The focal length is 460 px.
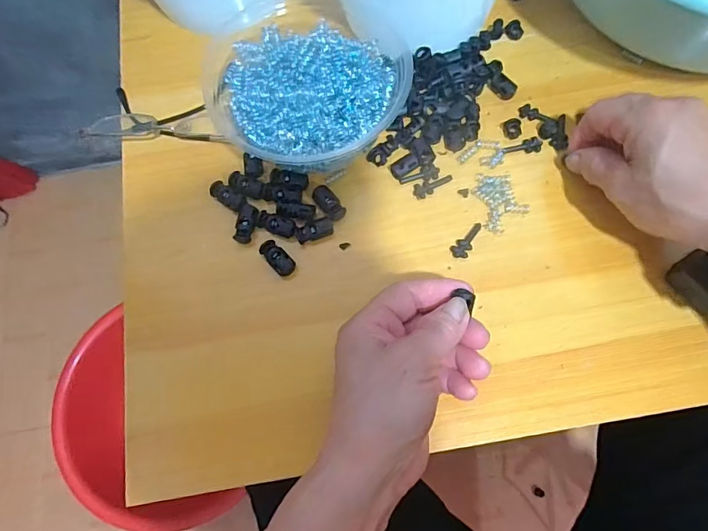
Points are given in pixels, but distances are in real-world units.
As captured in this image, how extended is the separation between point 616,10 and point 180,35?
1.225 ft

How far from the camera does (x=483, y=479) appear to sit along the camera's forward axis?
72.8 centimetres

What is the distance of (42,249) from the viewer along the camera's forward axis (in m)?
0.958

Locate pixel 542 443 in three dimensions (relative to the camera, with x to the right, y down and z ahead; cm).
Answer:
(30.7, 29.0, 73.9)

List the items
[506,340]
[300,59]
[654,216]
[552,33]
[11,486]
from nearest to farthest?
1. [654,216]
2. [506,340]
3. [300,59]
4. [552,33]
5. [11,486]

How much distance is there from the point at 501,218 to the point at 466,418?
0.139 metres

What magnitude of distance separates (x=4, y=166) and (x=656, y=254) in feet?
3.661

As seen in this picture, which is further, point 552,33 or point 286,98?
point 552,33

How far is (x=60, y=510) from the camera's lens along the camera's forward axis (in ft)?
2.562

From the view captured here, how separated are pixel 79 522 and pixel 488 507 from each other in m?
0.668

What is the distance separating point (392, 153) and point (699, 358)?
24.7 centimetres

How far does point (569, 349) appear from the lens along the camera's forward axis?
0.972 ft

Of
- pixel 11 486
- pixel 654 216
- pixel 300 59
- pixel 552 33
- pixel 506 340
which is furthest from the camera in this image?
pixel 11 486

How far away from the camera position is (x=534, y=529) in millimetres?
711

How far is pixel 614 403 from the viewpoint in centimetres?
28.5

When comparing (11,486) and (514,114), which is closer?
(514,114)

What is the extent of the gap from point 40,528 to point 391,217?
0.871 m

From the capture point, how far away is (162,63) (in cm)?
43.0

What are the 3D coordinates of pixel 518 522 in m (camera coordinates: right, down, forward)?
(0.260, 0.406, 0.716)

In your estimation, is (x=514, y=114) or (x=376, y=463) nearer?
(x=376, y=463)

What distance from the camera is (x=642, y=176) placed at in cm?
25.7

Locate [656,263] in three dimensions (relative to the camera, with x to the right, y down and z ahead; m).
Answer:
(0.206, -0.001, 0.307)

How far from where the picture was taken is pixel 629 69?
354 mm
